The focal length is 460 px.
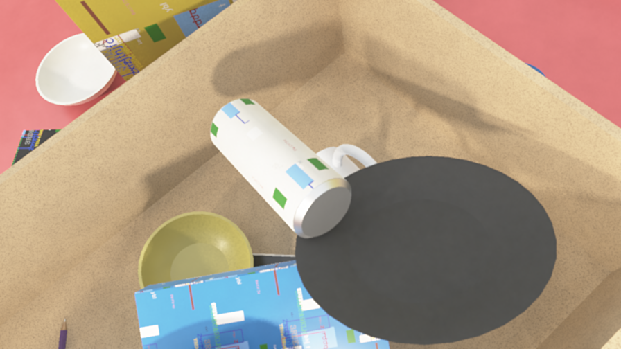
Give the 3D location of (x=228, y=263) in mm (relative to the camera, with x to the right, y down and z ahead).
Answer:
(-88, 95, 490)

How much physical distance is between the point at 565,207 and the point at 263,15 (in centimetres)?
34.1

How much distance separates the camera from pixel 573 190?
0.400m

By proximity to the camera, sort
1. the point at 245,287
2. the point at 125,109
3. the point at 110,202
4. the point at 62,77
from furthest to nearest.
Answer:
the point at 62,77 > the point at 110,202 > the point at 125,109 > the point at 245,287

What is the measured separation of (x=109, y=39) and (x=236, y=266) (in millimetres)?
270

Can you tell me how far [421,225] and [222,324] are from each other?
0.167 m

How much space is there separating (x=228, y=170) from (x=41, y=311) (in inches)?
10.20

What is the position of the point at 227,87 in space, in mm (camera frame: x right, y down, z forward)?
(-89, -93, 490)

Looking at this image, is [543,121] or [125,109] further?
[125,109]

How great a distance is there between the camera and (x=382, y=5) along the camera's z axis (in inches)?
17.59

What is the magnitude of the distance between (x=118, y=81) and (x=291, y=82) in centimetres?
25.4

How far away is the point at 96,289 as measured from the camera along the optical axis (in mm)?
513

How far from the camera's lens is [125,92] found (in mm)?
406

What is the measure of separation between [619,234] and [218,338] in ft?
1.120

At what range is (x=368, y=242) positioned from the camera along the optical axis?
1.140 ft

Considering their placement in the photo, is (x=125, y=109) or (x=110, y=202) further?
(x=110, y=202)

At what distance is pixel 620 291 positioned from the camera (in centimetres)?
34.7

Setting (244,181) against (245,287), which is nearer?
(245,287)

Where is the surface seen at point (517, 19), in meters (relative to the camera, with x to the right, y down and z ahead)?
(0.260, -0.194, 0.576)

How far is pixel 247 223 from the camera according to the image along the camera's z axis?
517mm

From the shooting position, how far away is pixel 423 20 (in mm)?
409

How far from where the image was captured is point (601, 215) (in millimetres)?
391

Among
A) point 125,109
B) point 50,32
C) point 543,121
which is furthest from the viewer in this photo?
point 50,32
